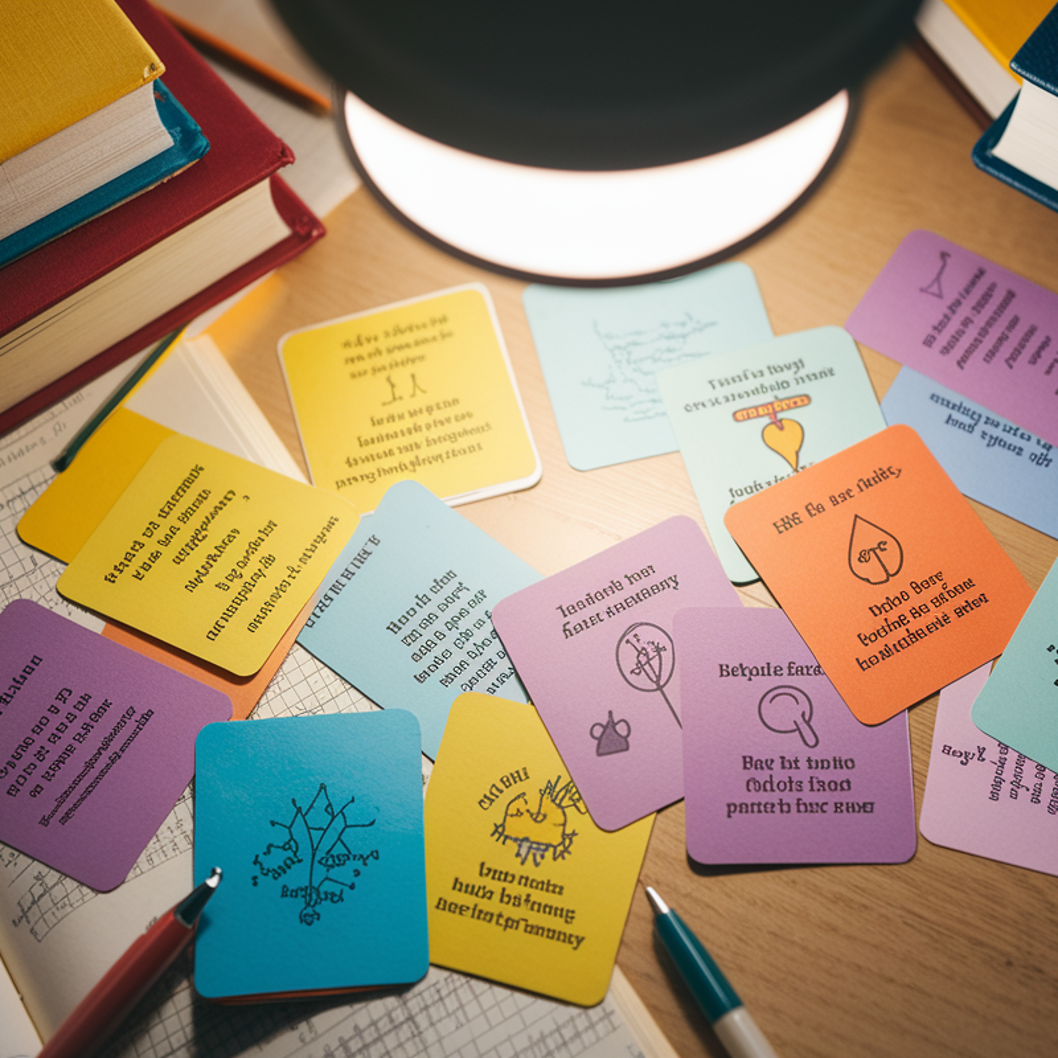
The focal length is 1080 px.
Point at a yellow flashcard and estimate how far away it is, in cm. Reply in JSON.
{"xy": [521, 857], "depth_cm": 31.8}
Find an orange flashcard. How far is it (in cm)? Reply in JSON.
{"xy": [881, 573], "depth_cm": 34.2}
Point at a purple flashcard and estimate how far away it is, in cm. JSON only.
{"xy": [60, 742], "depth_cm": 33.0}
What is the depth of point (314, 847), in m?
0.317
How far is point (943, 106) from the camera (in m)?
0.397
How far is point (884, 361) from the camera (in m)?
0.372
